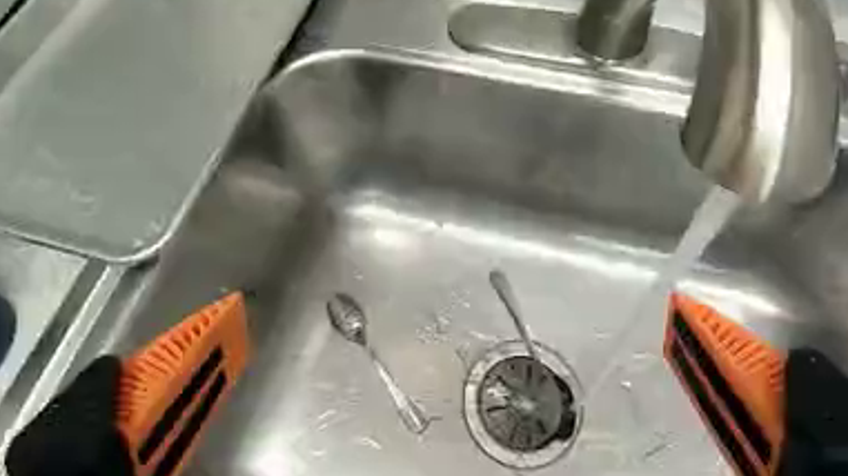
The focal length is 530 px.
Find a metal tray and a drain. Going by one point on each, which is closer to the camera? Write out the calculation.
Metal tray: pixel (87, 123), depth ≈ 40.7 cm
Drain: pixel (517, 401), depth ≈ 51.1 cm
Compare the depths: 40.7 < 51.1
Closer to the camera: metal tray
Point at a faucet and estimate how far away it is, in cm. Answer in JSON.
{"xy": [760, 127], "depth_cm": 17.8}
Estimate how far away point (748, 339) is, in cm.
14.7
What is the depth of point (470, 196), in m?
0.549
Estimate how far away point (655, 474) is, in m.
0.473
